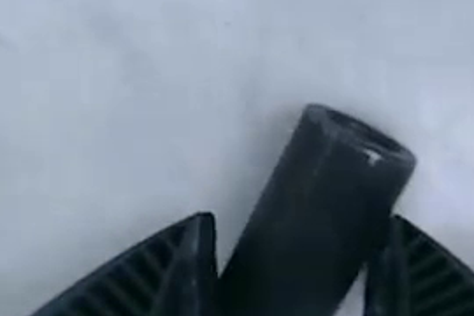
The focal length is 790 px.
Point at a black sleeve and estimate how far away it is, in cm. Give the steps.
Position in the image: (316, 199)
Endpoints: (254, 209), (365, 265)
Size in the image = sqrt((365 - 254)^2 + (265 - 209)^2) = 124 px
Real size: about 1.9 cm
Depth = focal length * real size / size in the image = 790 * 1.9 / 124 = 12.1 cm
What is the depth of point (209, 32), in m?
0.126
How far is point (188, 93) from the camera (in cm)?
12.9
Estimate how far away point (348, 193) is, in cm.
11.7
